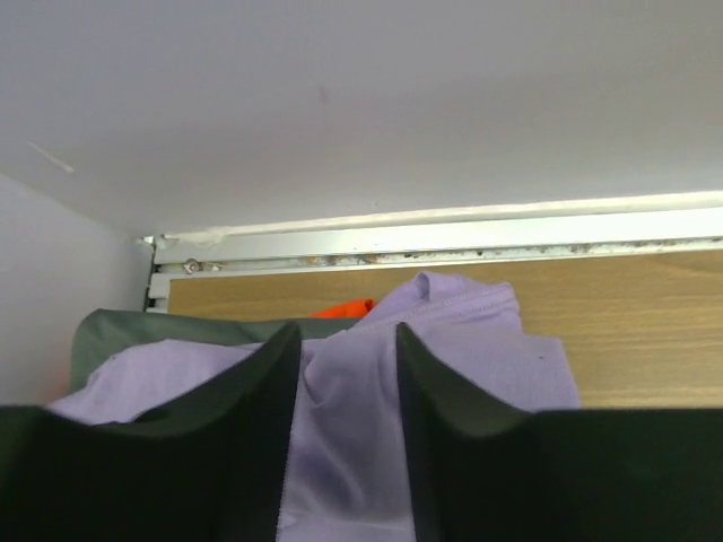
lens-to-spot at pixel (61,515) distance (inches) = 1.5
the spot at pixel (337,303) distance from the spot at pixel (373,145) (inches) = 4.7
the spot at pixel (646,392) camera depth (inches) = 10.2
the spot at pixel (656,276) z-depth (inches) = 10.8
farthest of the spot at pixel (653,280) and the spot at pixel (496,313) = spot at pixel (653,280)
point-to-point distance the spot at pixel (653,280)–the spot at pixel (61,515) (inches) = 12.4
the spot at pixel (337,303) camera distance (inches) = 12.3
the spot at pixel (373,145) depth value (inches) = 9.4
